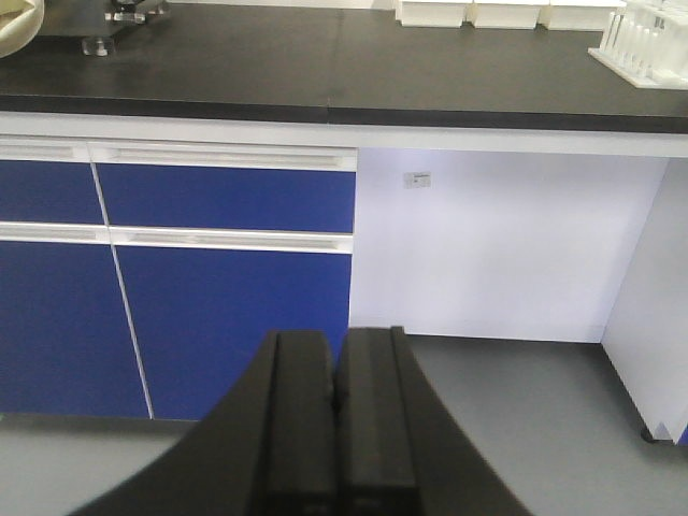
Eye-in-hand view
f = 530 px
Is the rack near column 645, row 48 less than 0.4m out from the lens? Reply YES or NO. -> NO
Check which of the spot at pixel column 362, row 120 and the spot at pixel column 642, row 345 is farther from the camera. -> The spot at pixel column 642, row 345 is the more distant one.
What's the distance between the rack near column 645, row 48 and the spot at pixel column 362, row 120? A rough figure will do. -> My estimate is 0.48m.
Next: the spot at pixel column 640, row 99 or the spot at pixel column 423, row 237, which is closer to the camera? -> Going with the spot at pixel column 640, row 99.
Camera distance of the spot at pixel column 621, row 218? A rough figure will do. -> 1.17m, roughly.
